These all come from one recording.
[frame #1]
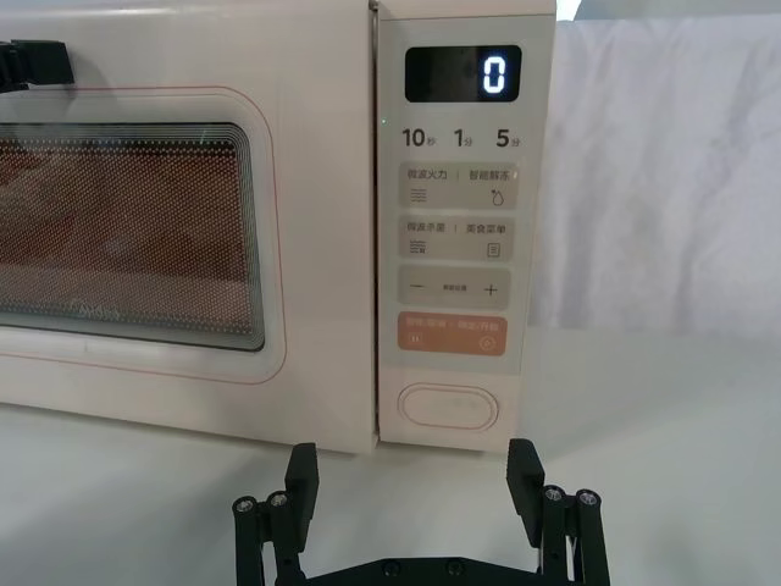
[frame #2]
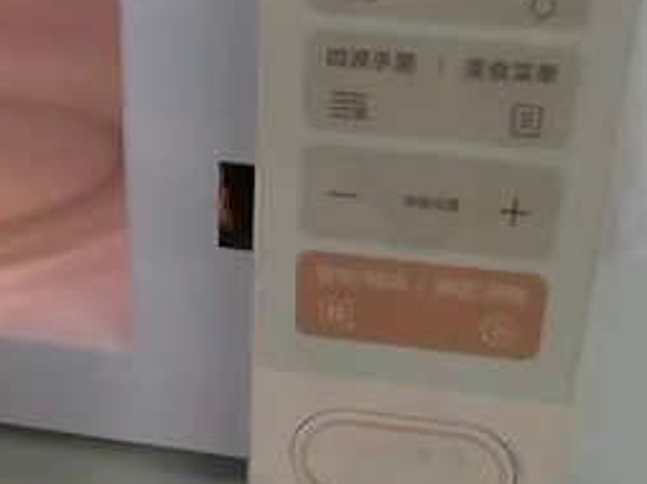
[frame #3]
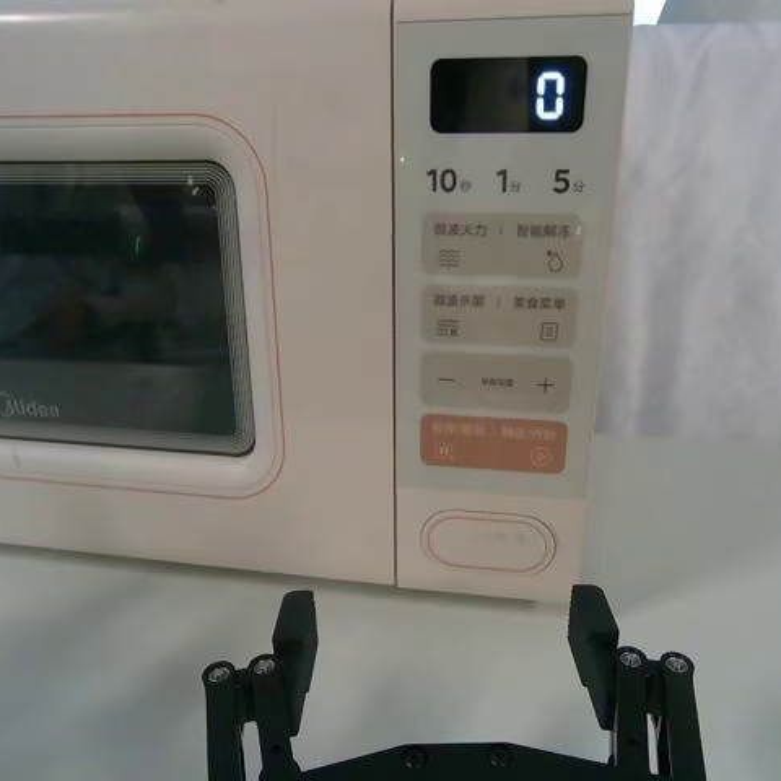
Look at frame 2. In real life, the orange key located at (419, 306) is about 59 mm long.
